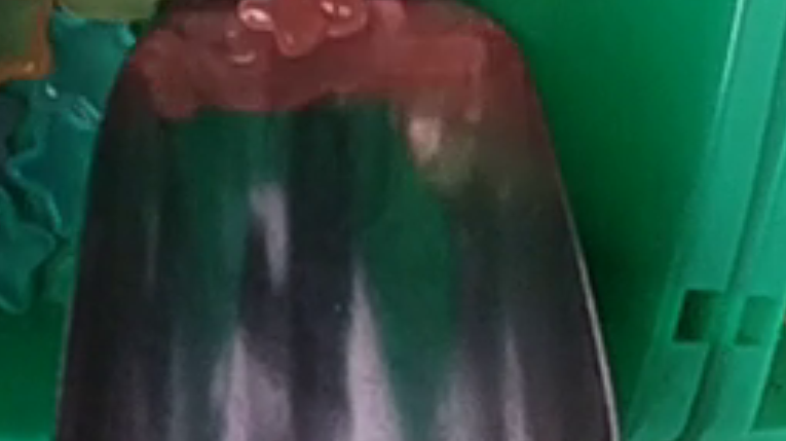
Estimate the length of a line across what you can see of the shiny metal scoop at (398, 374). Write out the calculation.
Actual span: about 5.6 cm
Edge pixels: (66, 374), (605, 374)
Span in pixels = 605 - 66 = 539 px
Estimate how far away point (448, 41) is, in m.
0.121
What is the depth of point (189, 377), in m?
0.098
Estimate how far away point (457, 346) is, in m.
0.100
